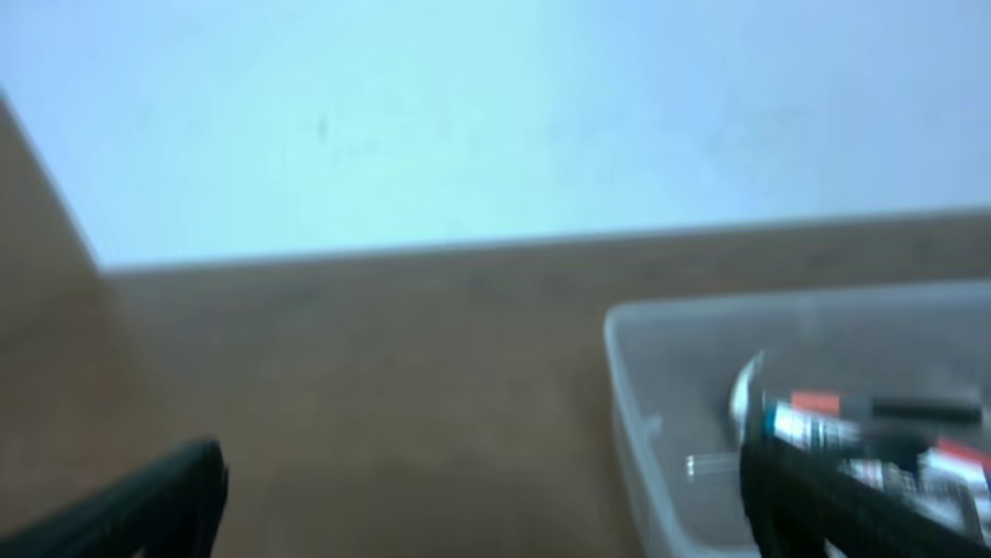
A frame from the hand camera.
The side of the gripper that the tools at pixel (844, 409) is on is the right.
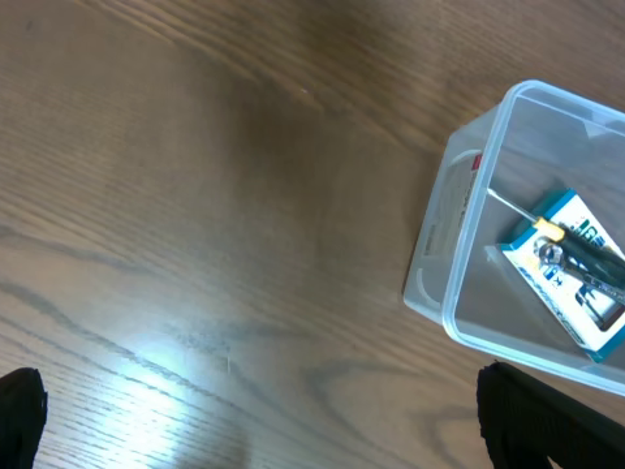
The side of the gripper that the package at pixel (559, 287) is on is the right.
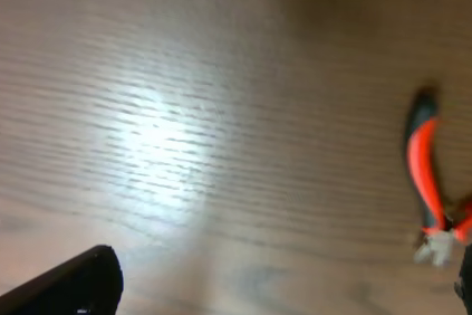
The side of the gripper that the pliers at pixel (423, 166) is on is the right.
